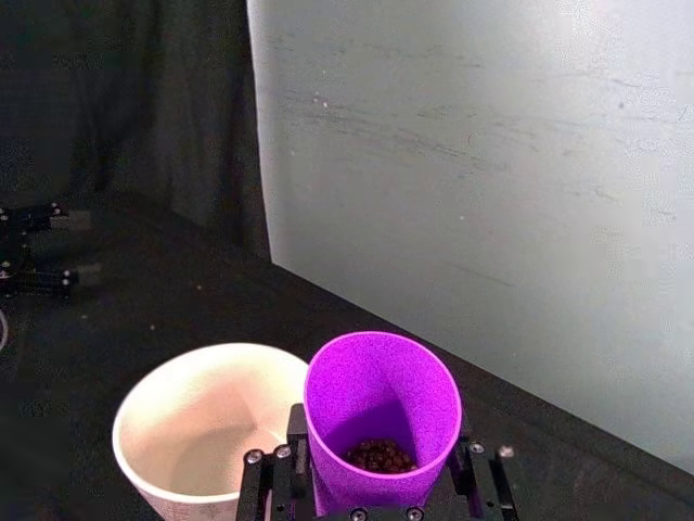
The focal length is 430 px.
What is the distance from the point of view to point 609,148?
22.35 inches

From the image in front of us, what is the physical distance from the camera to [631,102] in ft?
1.76

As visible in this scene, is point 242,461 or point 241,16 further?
point 241,16

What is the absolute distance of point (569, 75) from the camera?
0.57m

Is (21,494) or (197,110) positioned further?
(197,110)

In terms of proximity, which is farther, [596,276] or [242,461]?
[596,276]

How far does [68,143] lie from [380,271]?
636 mm

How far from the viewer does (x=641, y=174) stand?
21.86 inches

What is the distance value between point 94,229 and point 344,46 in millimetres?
535

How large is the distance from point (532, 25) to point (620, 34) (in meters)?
0.11

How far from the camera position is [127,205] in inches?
30.66

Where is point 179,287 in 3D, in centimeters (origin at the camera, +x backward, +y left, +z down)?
(-54.3, 21.2, 3.3)

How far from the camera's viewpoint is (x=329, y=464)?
12.9cm

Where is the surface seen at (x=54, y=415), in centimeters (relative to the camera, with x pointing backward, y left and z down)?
(-35.3, 24.3, 12.8)

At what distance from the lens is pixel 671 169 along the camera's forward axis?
1.750 ft

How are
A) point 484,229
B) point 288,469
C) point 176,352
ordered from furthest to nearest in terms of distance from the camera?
point 484,229
point 176,352
point 288,469

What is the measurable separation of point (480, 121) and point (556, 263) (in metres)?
0.25

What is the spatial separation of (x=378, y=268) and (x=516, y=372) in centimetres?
32.8

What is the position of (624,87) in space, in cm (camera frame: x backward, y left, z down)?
(-53.8, -35.3, -22.1)

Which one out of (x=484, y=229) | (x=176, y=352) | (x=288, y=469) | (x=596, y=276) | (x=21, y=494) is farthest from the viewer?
(x=484, y=229)

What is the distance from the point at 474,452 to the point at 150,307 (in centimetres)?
44.9

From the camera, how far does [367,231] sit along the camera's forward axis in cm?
88.0

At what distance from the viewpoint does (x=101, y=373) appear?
0.40 metres
